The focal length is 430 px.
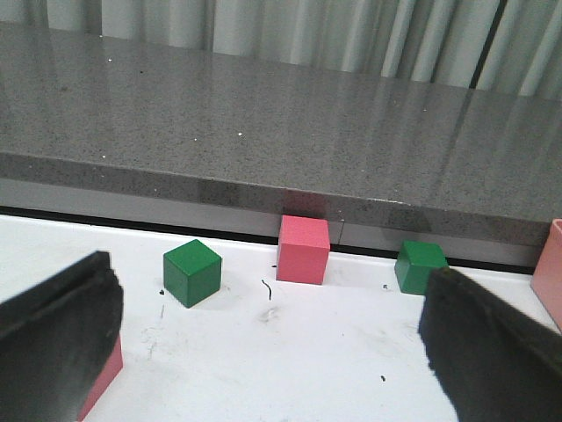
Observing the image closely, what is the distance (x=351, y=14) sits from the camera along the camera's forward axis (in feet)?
3.423

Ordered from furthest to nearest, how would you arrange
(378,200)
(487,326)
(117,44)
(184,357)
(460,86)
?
(460,86)
(117,44)
(378,200)
(184,357)
(487,326)

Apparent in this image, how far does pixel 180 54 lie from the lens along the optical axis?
1.030 m

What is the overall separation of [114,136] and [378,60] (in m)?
0.748

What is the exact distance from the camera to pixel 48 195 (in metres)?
0.578

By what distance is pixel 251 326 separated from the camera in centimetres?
47.4

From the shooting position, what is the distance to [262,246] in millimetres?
595

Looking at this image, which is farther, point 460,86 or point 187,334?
point 460,86

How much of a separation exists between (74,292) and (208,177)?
48.0 centimetres

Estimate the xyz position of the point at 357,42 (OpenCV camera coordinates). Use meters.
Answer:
(0.189, -0.370, 1.076)

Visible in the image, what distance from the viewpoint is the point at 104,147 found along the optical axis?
58.6 centimetres

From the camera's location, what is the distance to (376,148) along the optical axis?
0.703 meters

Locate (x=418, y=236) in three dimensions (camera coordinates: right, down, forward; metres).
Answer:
(0.186, 0.060, 0.587)

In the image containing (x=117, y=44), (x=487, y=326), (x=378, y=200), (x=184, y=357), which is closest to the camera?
(x=487, y=326)

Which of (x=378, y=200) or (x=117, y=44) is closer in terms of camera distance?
(x=378, y=200)

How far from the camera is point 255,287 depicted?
20.75 inches

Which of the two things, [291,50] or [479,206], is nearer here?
[479,206]

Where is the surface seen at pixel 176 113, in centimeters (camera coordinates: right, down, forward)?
(-17.5, -12.9, 71.6)

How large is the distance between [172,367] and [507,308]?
401mm

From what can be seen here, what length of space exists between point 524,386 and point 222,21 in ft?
3.637

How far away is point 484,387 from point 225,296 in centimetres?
44.7

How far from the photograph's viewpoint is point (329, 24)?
3.552 feet

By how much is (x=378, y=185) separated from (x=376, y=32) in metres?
0.642
